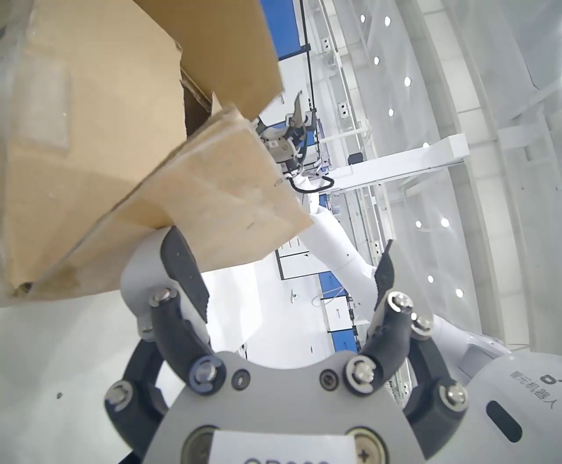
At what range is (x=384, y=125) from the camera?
584.0cm

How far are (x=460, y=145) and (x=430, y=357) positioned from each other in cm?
579.7

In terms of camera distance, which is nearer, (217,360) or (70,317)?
(217,360)

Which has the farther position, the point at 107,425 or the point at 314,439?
the point at 107,425

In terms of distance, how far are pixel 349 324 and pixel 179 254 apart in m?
5.89

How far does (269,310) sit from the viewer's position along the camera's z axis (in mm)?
2694

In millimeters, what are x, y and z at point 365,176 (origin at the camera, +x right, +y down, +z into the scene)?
(1914, -1318, 4972)

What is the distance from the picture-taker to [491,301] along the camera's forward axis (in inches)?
171.21

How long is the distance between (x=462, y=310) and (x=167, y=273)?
702.8cm

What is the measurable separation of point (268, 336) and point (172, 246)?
2.69 metres

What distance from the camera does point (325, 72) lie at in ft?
18.39

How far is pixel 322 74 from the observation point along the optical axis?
18.463 ft

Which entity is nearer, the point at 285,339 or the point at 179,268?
the point at 179,268

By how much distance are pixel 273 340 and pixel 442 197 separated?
532.6 cm

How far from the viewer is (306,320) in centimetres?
411.4

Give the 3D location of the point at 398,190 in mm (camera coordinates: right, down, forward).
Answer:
(3325, -1230, 6126)

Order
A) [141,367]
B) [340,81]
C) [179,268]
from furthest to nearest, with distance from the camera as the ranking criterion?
[340,81]
[179,268]
[141,367]

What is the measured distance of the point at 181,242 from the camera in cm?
10.3

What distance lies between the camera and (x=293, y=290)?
3.74 m

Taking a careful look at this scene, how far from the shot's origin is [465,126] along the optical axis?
164.50 inches

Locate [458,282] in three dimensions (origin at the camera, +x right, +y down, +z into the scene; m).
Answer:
(4.438, 1.304, 5.210)

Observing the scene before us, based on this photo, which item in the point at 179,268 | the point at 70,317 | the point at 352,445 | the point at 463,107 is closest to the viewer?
the point at 352,445

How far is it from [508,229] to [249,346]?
216.77 inches
